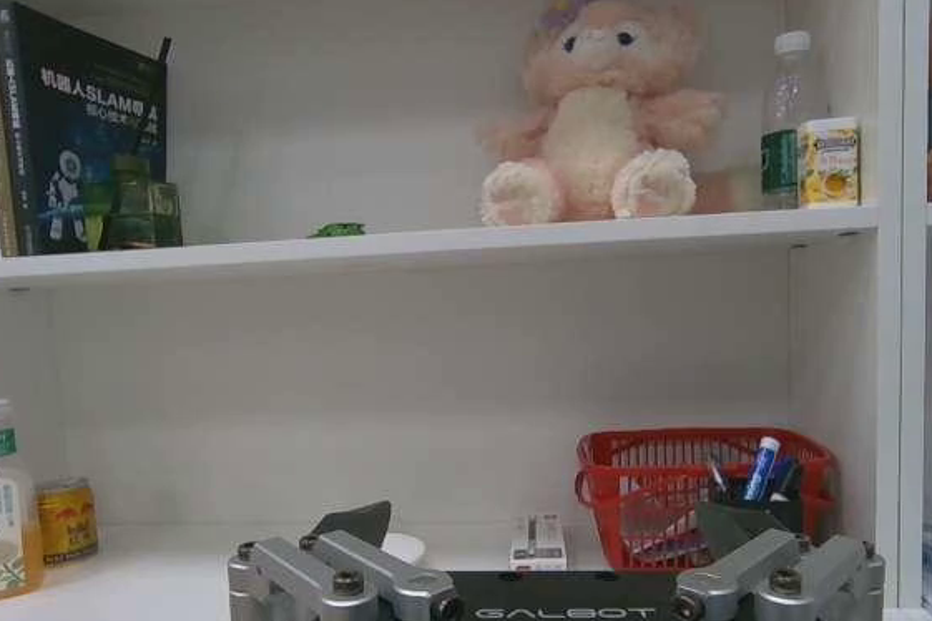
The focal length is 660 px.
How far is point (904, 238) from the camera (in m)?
0.536
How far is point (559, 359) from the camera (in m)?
0.814
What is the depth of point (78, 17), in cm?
83.0
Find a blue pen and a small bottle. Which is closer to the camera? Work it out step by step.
Blue pen: at (768, 445), depth ≈ 59.3 cm
Small bottle: at (7, 522), depth ≈ 66.9 cm
Depths: 59.3 < 66.9
Closer: blue pen
